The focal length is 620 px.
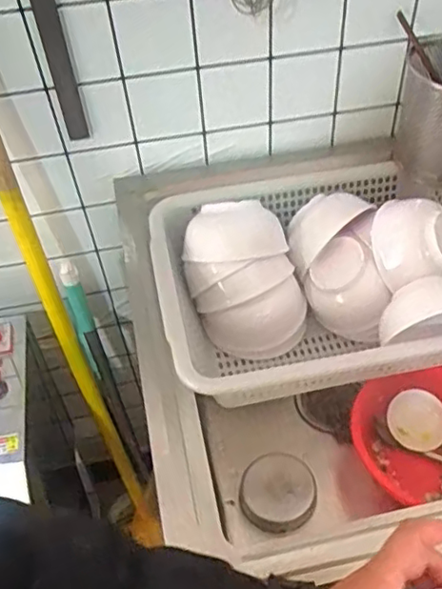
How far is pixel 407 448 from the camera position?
0.83 m

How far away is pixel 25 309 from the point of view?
1.15 meters

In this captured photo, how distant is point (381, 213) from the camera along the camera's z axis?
844mm

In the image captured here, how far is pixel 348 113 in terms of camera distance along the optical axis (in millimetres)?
957

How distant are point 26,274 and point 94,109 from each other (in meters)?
0.36

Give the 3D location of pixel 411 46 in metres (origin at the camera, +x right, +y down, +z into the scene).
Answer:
(0.272, -0.352, 0.888)

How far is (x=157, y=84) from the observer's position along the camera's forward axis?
0.88 metres

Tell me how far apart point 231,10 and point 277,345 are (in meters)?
0.44

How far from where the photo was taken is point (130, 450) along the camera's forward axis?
122.5cm

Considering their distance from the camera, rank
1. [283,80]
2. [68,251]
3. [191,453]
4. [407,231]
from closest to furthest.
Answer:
[191,453] → [407,231] → [283,80] → [68,251]

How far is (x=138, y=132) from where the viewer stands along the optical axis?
0.93m

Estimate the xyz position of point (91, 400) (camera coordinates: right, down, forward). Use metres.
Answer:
(-0.242, 0.200, 1.163)

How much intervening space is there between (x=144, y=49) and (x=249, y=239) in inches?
11.14

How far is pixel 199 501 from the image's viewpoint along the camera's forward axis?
631 millimetres

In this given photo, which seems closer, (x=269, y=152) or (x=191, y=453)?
(x=191, y=453)

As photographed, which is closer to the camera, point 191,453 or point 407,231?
point 191,453

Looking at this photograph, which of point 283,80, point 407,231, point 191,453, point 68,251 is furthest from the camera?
point 68,251

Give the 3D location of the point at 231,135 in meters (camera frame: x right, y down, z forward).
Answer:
(0.016, -0.242, 0.961)

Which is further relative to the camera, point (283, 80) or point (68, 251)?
point (68, 251)

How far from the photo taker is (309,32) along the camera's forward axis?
0.87 meters

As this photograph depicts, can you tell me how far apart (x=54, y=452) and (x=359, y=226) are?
0.95 meters

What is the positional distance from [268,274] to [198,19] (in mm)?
348

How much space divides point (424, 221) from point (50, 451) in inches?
40.62
